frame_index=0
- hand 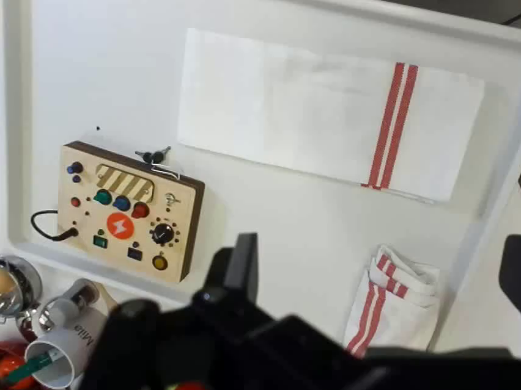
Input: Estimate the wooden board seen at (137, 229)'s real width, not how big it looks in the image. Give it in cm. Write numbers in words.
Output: twenty centimetres
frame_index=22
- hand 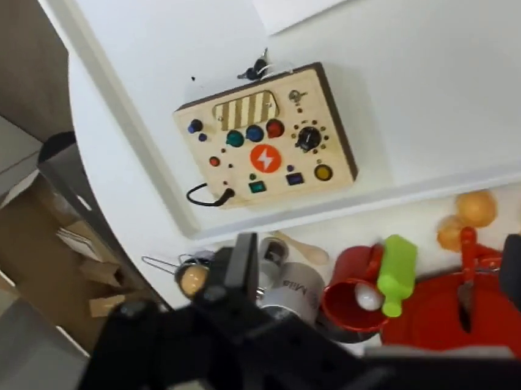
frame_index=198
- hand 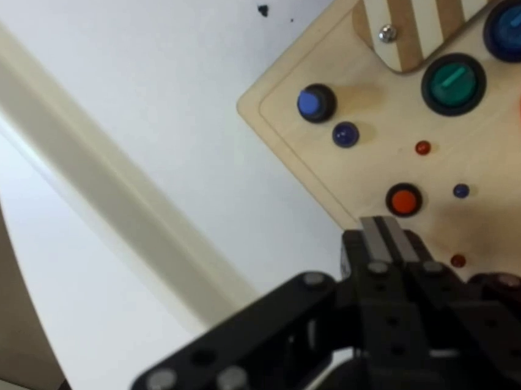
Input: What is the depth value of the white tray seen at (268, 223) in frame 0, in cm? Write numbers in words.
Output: fifty-nine centimetres
